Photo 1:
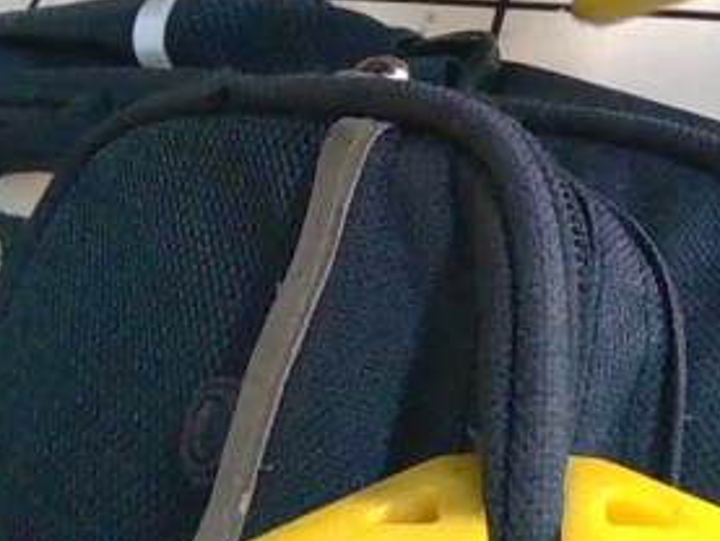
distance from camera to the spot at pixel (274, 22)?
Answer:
Around 0.285m.
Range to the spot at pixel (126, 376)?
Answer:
The spot at pixel (126, 376) sits about 0.142m away.
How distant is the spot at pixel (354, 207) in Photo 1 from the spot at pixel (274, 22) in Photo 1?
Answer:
My estimate is 0.179m.
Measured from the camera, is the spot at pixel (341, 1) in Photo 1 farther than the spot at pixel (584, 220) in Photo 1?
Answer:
yes
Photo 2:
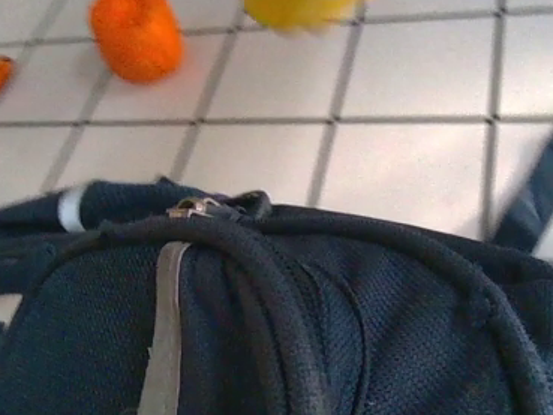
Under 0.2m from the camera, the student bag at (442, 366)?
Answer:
yes
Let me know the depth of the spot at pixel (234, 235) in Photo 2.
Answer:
About 0.102m from the camera.
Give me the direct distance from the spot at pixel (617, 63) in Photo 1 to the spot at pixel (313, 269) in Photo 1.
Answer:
Approximately 0.243m.
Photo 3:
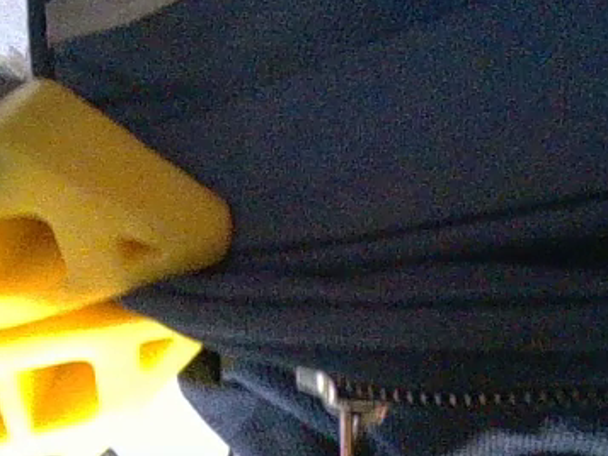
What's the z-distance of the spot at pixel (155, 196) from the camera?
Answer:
Maybe 0.098m.
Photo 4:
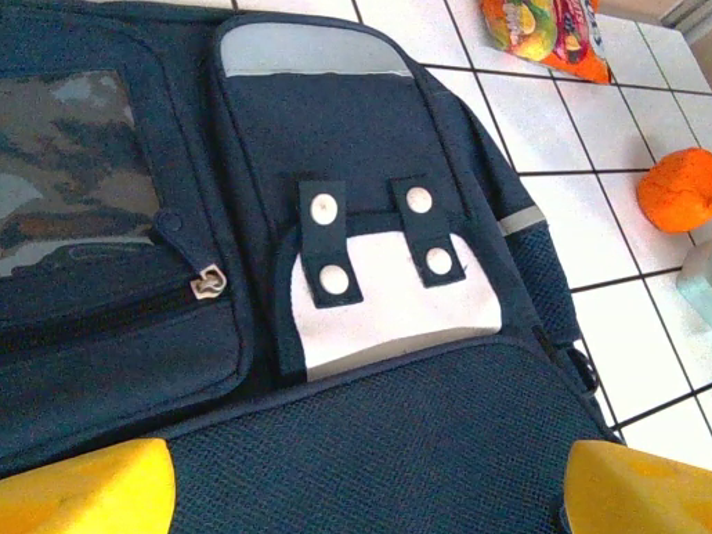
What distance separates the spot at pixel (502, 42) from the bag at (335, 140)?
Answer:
About 0.271m.
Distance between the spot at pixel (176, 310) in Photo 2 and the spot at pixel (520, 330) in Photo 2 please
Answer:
It's about 0.063m.
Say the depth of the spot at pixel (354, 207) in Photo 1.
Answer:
0.118m.
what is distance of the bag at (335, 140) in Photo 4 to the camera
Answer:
That's 0.270m.
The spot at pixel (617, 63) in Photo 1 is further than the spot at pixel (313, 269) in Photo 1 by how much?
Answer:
The gap is 0.214m.
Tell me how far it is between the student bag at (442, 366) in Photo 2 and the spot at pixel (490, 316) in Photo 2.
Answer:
Estimated: 0.013m.
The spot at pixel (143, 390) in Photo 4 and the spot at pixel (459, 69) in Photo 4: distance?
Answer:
Close to 0.368m.
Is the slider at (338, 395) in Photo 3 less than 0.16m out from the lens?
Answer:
yes
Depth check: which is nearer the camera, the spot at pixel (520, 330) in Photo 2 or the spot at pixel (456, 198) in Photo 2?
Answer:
Pretty sure it's the spot at pixel (520, 330) in Photo 2.
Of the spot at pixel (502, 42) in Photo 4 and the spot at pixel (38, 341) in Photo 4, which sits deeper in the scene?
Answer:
The spot at pixel (502, 42) in Photo 4, it's more distant.
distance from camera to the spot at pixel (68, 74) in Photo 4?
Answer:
0.233m or so.
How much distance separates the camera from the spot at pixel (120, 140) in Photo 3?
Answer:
I'd say 0.104m.
